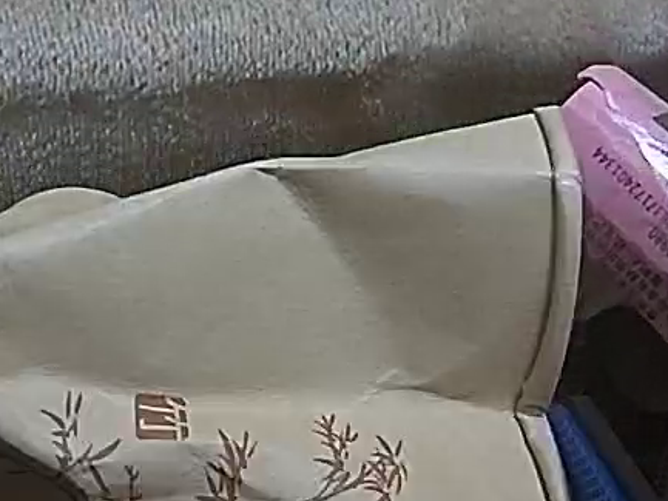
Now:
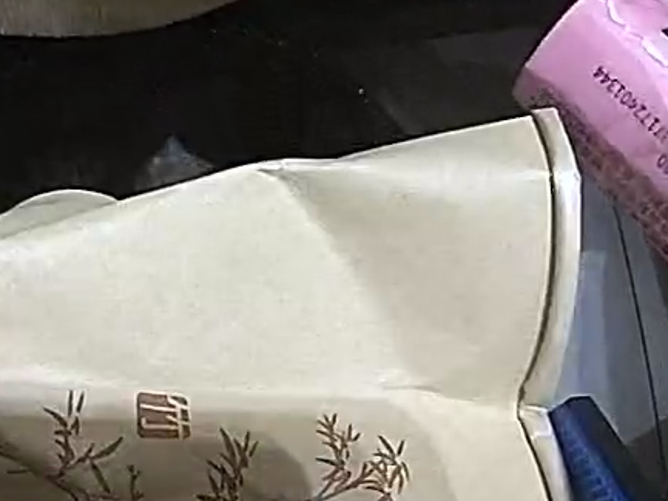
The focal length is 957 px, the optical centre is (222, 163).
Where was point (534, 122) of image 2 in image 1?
moved
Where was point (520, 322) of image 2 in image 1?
moved
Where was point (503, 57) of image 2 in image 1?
hidden
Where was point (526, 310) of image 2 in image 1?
moved
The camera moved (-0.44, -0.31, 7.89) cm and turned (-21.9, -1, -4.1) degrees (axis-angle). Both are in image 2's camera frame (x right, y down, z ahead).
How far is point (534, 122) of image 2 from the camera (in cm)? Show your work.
Match in image 1: it moved, so can't triangulate
Depth ≈ 11.2 cm
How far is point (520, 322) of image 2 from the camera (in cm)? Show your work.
Match in image 1: it moved, so can't triangulate
Depth ≈ 10.7 cm
